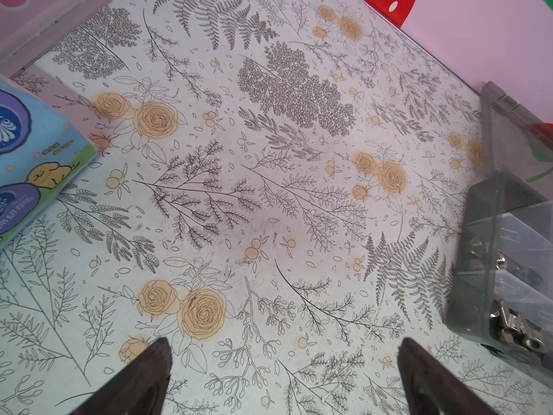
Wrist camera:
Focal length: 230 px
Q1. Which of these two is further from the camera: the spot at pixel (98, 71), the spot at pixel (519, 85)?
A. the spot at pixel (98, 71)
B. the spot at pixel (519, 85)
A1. B.

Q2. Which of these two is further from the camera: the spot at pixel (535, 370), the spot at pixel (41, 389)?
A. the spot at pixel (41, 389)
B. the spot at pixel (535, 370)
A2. B.

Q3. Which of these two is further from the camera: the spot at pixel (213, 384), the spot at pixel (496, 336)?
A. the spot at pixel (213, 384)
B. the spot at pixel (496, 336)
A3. B.

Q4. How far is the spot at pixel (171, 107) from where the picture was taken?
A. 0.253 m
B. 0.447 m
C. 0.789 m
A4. A.

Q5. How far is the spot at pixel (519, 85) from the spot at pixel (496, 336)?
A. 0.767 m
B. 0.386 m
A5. B.

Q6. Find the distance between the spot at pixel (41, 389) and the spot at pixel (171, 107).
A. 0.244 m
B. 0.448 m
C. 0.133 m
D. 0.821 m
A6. A.

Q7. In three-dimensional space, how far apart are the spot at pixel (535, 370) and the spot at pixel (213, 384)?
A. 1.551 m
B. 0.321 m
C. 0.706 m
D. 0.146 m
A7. B.

